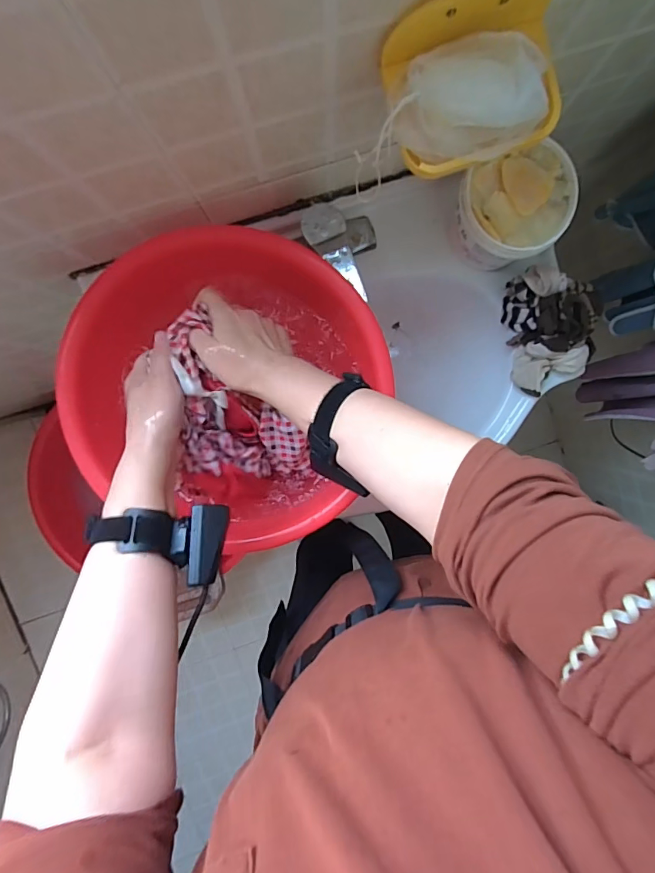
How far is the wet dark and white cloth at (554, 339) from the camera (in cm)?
59.4
